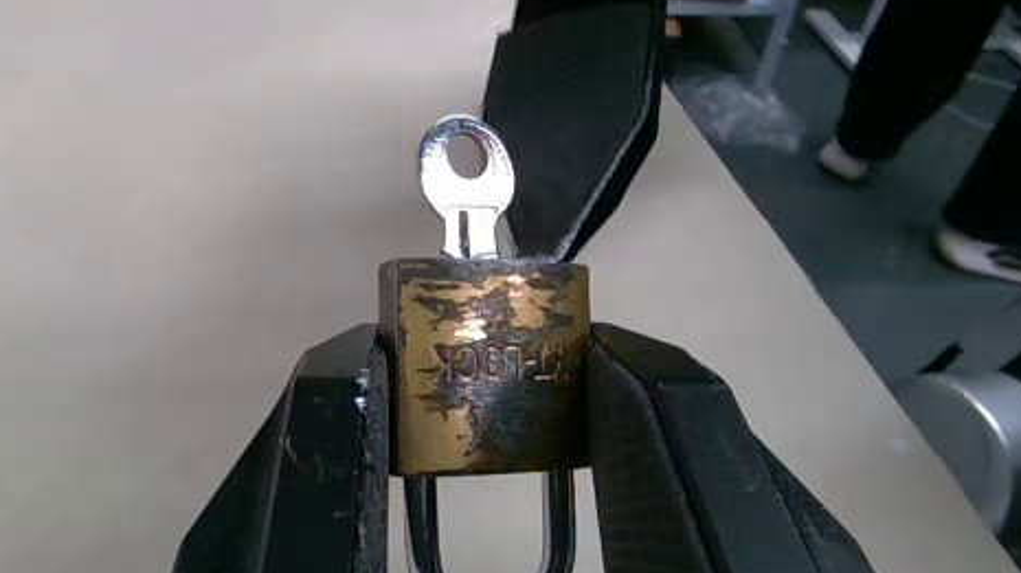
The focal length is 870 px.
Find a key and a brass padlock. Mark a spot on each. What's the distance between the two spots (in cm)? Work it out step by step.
Key: at (466, 183), depth ≈ 10.9 cm
Brass padlock: at (484, 367), depth ≈ 9.5 cm
Offset across the image ≈ 2.2 cm
Depth offset = 10.9 − 9.5 = 1.4 cm
Straight-line distance = √(offset across the image² + depth offset²) = √(2.2² + 1.4²) = 2.6 cm
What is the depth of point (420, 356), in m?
0.10
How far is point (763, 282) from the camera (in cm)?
27.6
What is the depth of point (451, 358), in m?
0.10
